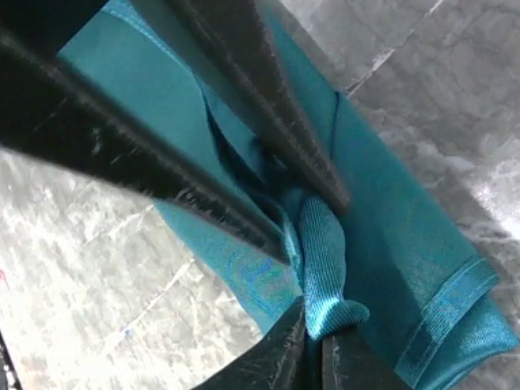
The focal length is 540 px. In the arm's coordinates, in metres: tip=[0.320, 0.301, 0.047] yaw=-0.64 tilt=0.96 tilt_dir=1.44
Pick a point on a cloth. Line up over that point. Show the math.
Cloth: pixel (388, 268)
Spot straight below the gripper: (378, 294)
Gap right in the picture: about 0.019 m
Gap up in the picture: about 0.013 m
Picture right, in the arm's axes = (cos(yaw), sin(yaw)) = (cos(-0.64), sin(-0.64)) = (0.802, -0.597)
Picture up, in the arm's axes = (-sin(yaw), cos(yaw)) = (0.597, 0.802)
Move = gap right * picture right + gap up * picture up = 0.019 * (0.802, -0.597) + 0.013 * (0.597, 0.802) = (0.023, -0.001) m
Goal = tip + move = (0.320, 0.301) + (0.023, -0.001) = (0.343, 0.300) m
Length of the move = sqrt(0.023^2 + (-0.001)^2) = 0.023 m
Lined up already (within 0.02 m)? 0.023 >= 0.02, so no
